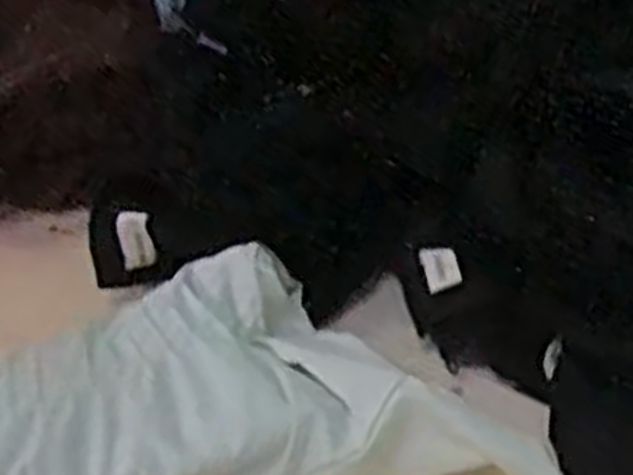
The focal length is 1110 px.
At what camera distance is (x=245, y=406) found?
0.60 metres

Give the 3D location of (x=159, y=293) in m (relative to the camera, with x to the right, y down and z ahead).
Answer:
(-0.094, 0.034, 0.677)

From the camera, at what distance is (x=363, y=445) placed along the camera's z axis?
0.58 meters

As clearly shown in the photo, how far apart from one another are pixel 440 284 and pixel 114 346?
0.20 m

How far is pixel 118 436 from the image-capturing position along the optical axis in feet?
1.98

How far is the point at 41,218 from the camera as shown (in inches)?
35.75

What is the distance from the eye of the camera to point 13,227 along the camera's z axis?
34.72 inches

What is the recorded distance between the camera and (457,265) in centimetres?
70.3

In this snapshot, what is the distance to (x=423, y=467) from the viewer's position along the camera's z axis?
1.918ft

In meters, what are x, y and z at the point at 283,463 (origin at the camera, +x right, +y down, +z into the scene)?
(-0.017, 0.119, 0.590)

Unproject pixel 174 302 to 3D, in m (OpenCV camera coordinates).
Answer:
(-0.084, 0.038, 0.670)

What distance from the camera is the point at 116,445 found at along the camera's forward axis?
1.966ft

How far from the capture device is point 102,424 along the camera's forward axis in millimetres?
613

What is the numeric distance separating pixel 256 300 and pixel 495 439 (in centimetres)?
16.4
